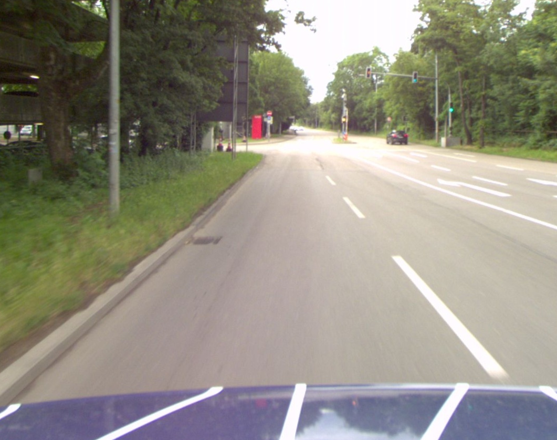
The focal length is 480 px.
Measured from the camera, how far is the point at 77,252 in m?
6.39

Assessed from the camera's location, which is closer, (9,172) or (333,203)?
(333,203)

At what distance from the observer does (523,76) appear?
31639 mm

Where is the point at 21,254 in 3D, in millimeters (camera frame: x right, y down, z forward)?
(-3229, 388, 6364)

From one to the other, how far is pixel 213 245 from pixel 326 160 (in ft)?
57.4

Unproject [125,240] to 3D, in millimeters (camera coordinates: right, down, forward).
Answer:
(-2063, 239, 6773)

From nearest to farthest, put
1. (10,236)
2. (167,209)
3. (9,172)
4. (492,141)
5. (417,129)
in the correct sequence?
(10,236) → (167,209) → (9,172) → (492,141) → (417,129)

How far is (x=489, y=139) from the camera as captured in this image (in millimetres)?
37187

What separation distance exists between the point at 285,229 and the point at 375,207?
7.63 feet

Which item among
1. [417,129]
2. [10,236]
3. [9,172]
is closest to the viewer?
[10,236]

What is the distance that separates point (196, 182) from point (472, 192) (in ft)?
23.3

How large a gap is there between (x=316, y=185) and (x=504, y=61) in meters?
28.3

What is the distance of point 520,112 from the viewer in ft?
101

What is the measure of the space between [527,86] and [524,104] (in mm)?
2064

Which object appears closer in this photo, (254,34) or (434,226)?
(434,226)

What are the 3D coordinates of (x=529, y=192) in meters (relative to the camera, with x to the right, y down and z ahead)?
(6.37, -0.70, 11.76)

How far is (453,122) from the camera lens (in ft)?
155

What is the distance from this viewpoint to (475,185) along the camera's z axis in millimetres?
13725

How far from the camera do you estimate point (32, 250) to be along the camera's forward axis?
6639mm

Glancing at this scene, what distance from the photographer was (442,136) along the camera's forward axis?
49844 millimetres

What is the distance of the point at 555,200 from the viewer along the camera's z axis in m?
10.5

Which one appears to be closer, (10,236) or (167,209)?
(10,236)

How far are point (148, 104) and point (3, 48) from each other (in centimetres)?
1229
